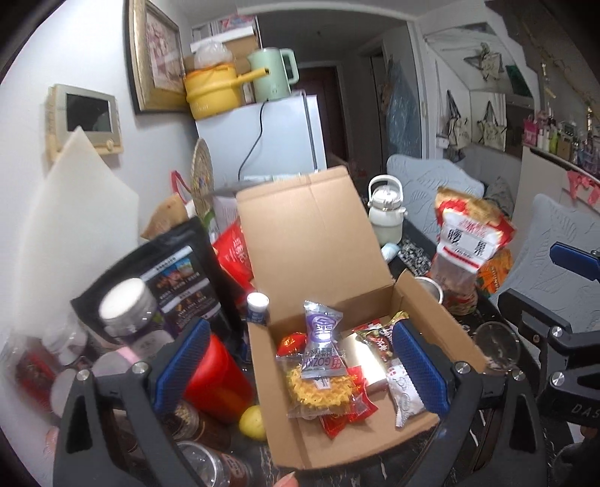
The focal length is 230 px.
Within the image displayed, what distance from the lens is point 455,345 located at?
0.808ft

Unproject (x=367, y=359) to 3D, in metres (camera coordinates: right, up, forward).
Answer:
(0.106, -0.164, 0.317)

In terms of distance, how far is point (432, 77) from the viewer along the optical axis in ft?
4.064

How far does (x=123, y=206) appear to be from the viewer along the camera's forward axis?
0.370 meters

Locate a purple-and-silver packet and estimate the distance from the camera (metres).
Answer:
(321,337), 0.304 metres

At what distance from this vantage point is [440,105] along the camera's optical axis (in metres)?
1.375

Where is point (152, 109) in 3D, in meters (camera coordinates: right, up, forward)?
(-0.446, 0.439, 0.492)

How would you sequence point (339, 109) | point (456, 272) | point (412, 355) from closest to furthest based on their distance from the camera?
point (412, 355) → point (456, 272) → point (339, 109)

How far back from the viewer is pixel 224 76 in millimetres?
655

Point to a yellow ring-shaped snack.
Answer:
[317,393]

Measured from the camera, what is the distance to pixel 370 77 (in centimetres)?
231.4

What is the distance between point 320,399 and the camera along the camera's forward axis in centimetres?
24.9

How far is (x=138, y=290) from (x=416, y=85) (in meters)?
2.214

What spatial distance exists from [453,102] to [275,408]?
2341 mm

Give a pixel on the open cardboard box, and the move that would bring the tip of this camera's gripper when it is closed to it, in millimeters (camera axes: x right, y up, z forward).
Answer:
(318, 239), offset (34, 58, 271)

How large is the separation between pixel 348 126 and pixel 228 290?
3.729 m

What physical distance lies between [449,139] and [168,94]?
79.74 inches

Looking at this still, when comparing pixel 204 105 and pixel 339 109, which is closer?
pixel 204 105

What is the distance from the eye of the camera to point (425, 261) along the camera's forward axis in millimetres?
552

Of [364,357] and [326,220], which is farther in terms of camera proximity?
[326,220]
